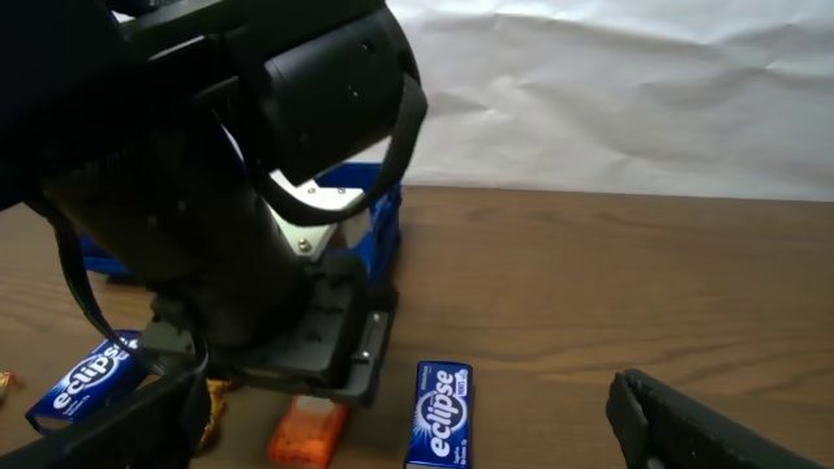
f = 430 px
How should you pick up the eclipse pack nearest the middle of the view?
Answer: I should grip it gently by its two long sides and lift it straight up so it doesn't get crushed.
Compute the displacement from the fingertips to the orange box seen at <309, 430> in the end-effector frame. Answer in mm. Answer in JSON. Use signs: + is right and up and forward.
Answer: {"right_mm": -67, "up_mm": -155, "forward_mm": 100}
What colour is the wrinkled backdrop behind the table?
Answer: The backdrop is white or pale grey.
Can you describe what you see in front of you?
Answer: I'm looking at a brown wood-grain table with small packs on it, some with eclipse branding, and a blue container partly hidden further back. A large black robotic mechanism fills much of the left side of the view. Behind the table is a wrinkled, pale sheet-like surface.
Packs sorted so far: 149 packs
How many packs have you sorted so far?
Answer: 149 packs.
